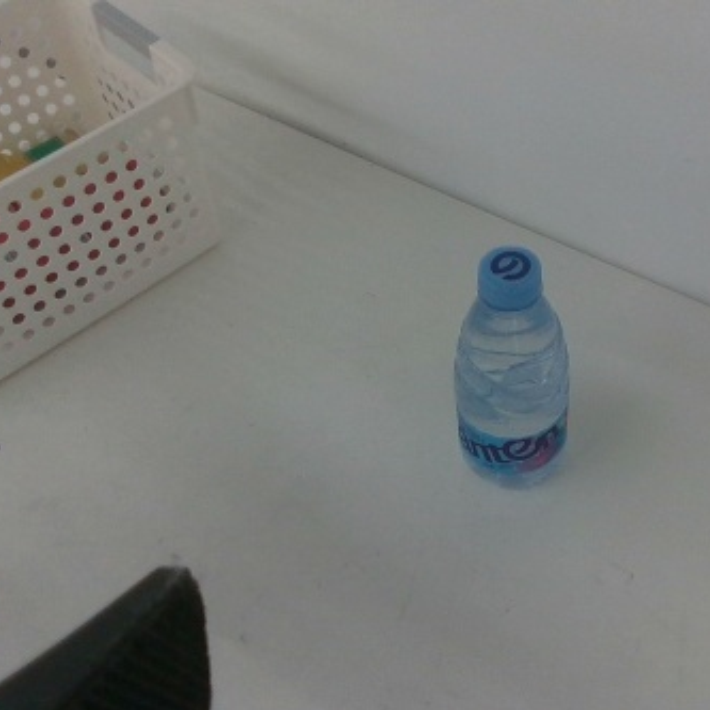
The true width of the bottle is 60 mm.
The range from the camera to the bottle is 499 mm.
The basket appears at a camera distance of 570 mm.
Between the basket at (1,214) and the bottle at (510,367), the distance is 317 mm.
